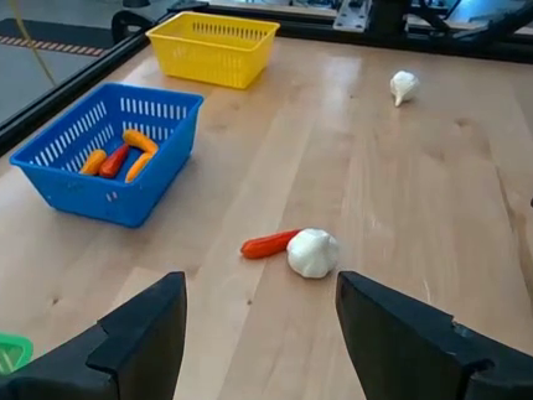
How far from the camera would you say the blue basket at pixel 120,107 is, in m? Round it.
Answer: 0.42
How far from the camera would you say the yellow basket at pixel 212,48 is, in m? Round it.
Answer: 0.50
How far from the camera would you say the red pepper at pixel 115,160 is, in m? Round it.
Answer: 0.39
